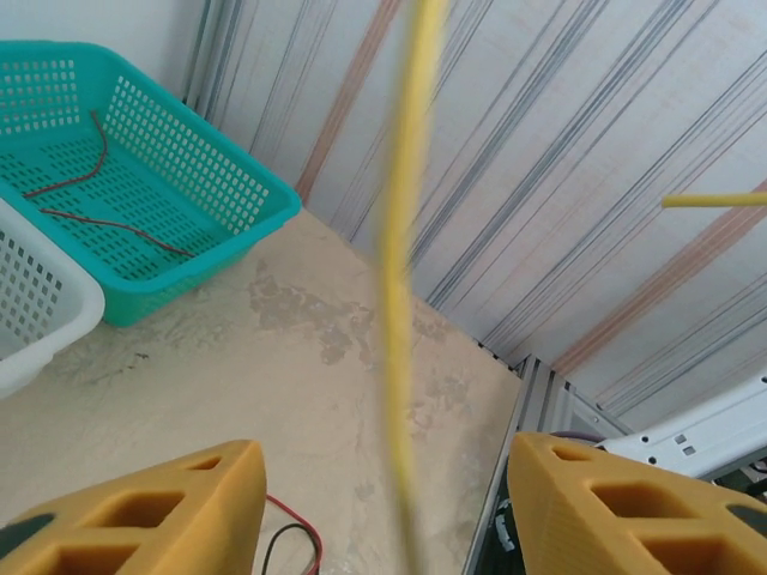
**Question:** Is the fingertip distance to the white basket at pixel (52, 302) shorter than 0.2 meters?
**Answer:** no

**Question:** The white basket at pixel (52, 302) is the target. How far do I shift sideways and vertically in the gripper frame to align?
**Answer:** left: 0.260 meters and down: 0.100 meters

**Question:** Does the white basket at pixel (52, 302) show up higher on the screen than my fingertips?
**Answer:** yes

